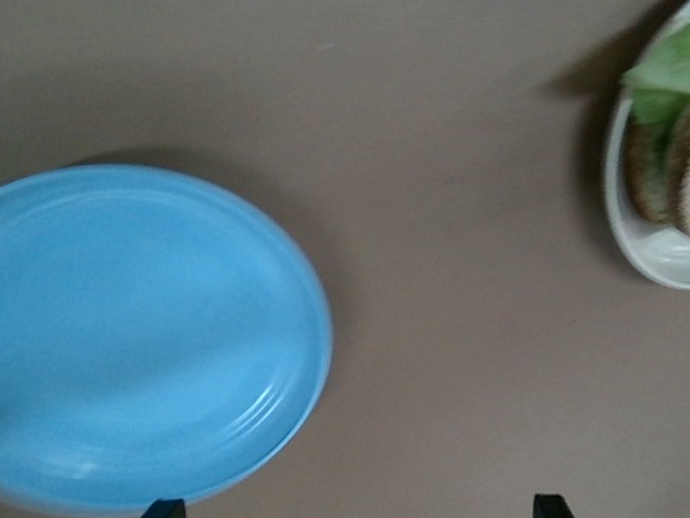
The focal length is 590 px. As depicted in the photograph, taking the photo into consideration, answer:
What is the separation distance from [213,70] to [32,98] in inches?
3.06

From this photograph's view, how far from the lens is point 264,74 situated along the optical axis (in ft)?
0.937

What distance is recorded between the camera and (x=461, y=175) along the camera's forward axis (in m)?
0.327

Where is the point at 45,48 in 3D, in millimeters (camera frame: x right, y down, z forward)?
(-126, -89, 264)

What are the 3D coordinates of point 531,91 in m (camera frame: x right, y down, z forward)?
(0.103, -0.093, 0.318)

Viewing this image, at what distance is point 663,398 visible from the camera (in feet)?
1.436

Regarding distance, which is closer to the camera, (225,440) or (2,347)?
(2,347)

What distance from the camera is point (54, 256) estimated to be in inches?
11.34

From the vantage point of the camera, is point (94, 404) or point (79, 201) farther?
point (94, 404)

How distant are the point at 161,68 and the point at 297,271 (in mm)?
114

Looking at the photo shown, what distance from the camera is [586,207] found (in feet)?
1.164

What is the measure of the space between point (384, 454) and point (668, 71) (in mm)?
289

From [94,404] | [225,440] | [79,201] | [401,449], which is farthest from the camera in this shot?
[401,449]

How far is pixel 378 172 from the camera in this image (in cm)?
31.6

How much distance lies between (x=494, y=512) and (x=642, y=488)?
0.145m

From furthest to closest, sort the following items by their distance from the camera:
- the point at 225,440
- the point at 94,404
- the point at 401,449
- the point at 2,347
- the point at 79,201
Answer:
the point at 401,449 > the point at 225,440 > the point at 94,404 > the point at 2,347 > the point at 79,201

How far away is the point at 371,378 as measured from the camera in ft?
1.207

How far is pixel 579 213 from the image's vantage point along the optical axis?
0.354m

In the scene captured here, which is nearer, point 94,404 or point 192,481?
point 94,404

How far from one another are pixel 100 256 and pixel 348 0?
17.0 centimetres

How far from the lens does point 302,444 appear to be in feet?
1.234

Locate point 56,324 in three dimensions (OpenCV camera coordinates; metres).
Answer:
(-0.142, 0.033, 0.302)

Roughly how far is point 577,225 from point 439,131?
4.53 inches
